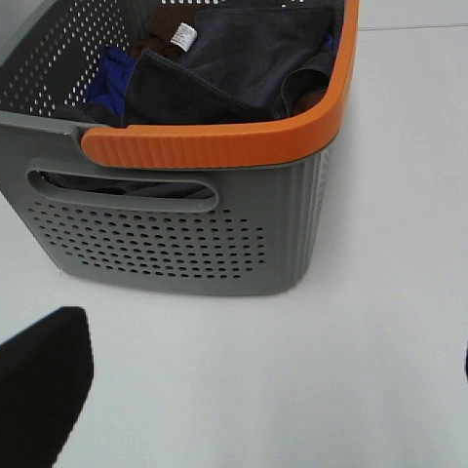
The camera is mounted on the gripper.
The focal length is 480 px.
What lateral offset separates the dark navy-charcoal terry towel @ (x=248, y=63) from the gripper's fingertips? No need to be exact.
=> 0.03 m left
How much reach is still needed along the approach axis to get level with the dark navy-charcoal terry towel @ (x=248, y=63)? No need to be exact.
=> 0.44 m
